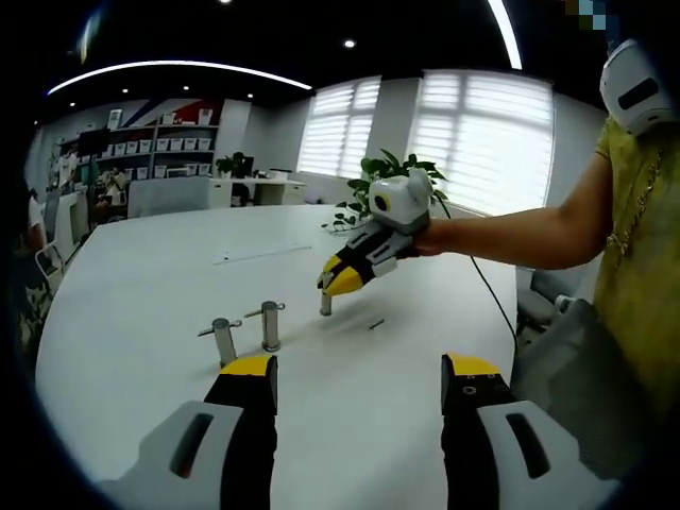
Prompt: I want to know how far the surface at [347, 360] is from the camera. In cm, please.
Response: 26.8

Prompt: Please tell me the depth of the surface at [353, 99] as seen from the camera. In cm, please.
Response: 301.4

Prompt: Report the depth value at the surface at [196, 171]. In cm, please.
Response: 368.5

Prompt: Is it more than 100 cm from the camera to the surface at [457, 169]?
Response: Yes.

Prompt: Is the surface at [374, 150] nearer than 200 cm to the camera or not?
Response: No.

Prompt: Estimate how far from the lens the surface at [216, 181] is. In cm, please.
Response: 225.7

